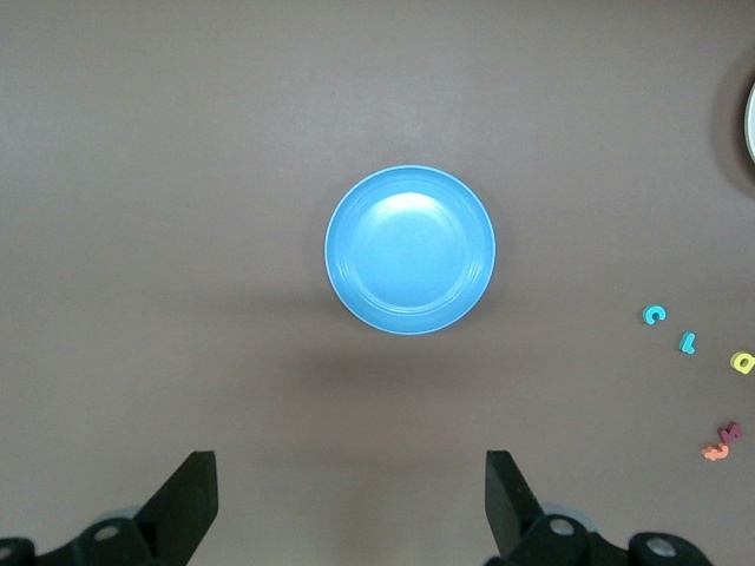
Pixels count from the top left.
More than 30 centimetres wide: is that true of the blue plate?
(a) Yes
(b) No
(b) No
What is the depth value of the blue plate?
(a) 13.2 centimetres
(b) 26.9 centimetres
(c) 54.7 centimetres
(c) 54.7 centimetres
